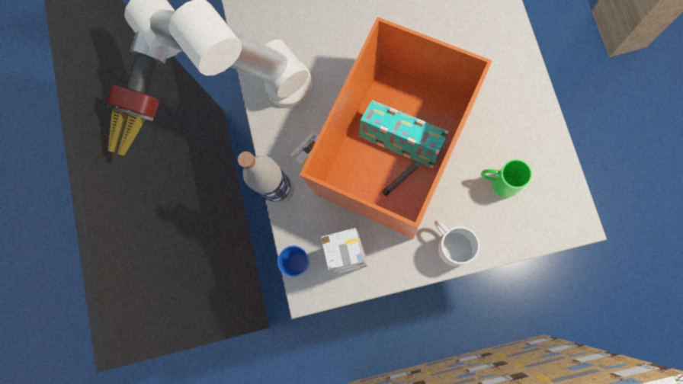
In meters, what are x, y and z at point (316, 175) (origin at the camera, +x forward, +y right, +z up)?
(1.196, -0.056, 0.037)

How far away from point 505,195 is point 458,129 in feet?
0.83

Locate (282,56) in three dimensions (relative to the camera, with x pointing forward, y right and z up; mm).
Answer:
(1198, -133, 305)

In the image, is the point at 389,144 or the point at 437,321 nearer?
the point at 389,144

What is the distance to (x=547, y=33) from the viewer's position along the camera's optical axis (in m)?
2.26

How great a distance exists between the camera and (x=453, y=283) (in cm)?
210.0

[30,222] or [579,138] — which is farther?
[30,222]

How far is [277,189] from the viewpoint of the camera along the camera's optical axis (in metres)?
1.17

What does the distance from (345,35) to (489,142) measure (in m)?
0.46

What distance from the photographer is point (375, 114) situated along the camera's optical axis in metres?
1.24

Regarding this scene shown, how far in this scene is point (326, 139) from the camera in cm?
114.3

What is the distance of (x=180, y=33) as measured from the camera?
95.0 centimetres

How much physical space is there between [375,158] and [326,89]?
22.0 cm

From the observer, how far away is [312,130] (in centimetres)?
133.4

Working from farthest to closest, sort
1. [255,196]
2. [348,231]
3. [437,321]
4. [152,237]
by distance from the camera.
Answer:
[255,196], [437,321], [152,237], [348,231]

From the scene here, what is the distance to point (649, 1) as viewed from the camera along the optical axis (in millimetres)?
1840

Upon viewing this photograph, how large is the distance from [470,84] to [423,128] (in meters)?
0.15
